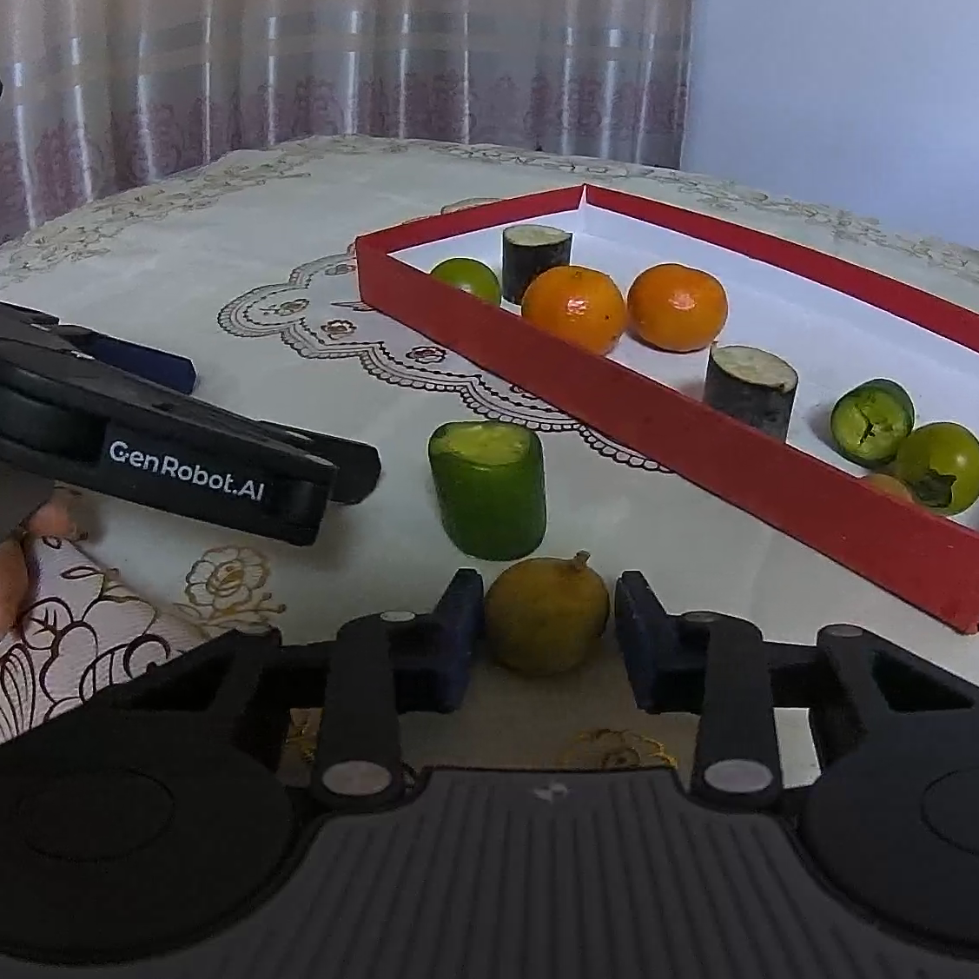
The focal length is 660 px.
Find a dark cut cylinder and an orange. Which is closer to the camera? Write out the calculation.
Dark cut cylinder: at (750, 384), depth ≈ 21.1 cm
Orange: at (571, 301), depth ≈ 26.0 cm
Comparison: 21.1 < 26.0
Answer: dark cut cylinder
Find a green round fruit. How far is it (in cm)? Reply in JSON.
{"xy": [942, 466], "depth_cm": 19.0}
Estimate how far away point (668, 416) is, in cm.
20.9
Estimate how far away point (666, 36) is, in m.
1.162
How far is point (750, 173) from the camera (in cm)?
118.4
